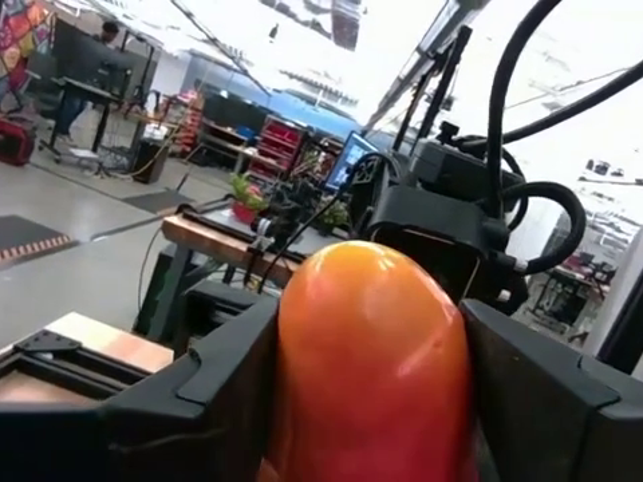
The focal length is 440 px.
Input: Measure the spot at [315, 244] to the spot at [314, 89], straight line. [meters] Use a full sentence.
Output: The segment joining the spot at [315, 244] and the spot at [314, 89] has a length of 3.724 m.
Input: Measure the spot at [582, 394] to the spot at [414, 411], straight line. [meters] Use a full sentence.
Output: The segment joining the spot at [582, 394] and the spot at [414, 411] has a length of 0.031 m.
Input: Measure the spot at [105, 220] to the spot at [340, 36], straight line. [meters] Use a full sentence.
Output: The segment joining the spot at [105, 220] and the spot at [340, 36] has a length of 3.233 m.
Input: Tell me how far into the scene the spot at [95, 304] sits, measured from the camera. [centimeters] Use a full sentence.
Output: In this image, the depth of the spot at [95, 304] is roughly 253.2 cm.
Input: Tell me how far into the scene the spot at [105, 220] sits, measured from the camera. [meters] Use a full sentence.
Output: The spot at [105, 220] is at a depth of 3.908 m.
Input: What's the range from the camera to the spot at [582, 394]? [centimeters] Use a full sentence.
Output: The spot at [582, 394] sits 6.0 cm from the camera.
